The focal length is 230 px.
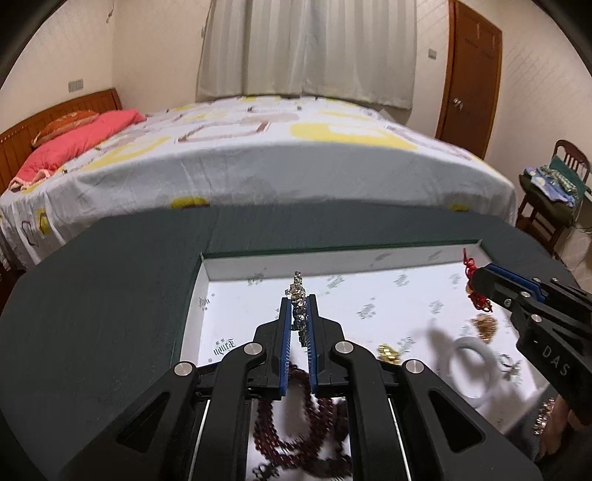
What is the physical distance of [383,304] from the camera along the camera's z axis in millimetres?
196

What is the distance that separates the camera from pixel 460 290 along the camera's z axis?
0.677ft

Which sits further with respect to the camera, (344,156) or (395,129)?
(395,129)

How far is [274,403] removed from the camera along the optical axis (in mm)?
129

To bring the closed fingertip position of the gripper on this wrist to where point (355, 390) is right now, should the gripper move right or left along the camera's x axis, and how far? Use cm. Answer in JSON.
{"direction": "right", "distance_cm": 1.7}

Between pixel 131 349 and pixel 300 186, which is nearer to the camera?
pixel 131 349

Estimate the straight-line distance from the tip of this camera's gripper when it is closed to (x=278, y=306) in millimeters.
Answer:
68

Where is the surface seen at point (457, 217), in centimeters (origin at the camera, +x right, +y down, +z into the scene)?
(31.2, -5.9, 36.5)

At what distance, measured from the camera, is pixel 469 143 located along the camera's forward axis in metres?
1.634

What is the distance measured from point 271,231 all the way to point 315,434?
249 mm

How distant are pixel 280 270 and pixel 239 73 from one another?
5.533ft

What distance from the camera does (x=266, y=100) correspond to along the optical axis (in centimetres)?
117.1

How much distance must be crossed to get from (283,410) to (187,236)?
0.816ft

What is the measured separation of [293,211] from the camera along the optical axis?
0.353 metres

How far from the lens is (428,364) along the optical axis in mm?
147

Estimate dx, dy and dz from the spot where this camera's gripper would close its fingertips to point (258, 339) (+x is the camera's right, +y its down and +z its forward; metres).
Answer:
(-0.016, 0.003, -0.044)

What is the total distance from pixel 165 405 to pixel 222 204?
0.364 m

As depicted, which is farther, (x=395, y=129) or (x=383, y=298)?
(x=395, y=129)

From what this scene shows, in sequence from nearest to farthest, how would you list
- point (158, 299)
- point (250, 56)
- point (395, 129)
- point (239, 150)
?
point (158, 299), point (239, 150), point (395, 129), point (250, 56)

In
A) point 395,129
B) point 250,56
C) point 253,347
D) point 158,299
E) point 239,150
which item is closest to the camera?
point 253,347

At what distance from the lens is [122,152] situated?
42.3 cm

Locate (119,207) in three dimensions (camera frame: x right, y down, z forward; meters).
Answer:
(-0.371, -0.082, 0.356)

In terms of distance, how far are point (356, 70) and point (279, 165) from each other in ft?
4.934

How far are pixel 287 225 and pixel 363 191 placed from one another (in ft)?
0.534

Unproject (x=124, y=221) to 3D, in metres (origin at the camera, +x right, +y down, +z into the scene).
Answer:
(-0.321, -0.047, 0.324)

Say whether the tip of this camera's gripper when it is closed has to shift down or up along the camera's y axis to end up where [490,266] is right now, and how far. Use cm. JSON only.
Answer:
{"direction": "up", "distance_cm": 2.1}

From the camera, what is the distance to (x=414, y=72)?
1226 mm
